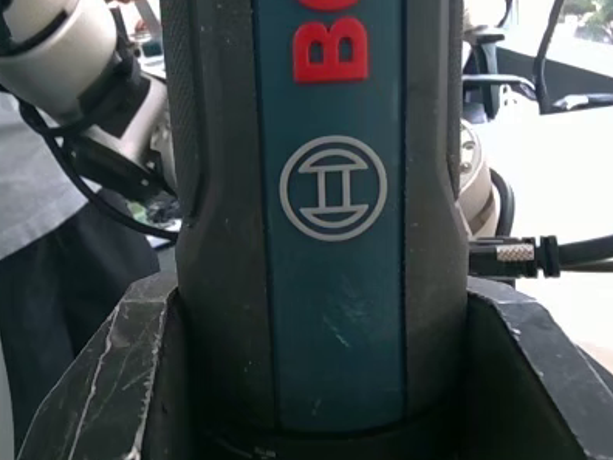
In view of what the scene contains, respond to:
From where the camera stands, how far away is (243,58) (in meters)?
0.06

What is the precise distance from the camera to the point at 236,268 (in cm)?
6.9

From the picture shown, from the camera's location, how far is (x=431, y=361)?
75mm

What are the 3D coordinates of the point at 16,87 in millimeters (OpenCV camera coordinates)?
(-138, -68, 276)

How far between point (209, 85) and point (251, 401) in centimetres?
3.8

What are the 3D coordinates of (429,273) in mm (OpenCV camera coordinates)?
(14, 5, 71)

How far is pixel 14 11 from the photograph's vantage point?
0.761 ft

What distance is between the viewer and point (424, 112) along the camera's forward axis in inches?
2.60

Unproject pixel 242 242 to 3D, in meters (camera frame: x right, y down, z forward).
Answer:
(-0.007, 0.001, 0.068)

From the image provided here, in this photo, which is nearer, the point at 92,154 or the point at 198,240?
the point at 198,240

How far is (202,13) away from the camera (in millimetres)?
64

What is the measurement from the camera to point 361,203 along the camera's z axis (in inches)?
2.61

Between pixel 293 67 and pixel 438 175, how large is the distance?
20mm

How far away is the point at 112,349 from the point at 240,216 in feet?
0.07

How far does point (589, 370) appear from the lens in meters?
0.07

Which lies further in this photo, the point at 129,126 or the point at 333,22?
the point at 129,126

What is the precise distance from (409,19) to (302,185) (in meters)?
0.02

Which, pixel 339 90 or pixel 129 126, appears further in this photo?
pixel 129 126

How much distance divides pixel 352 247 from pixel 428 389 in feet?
0.07

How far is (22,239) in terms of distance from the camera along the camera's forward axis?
587 mm
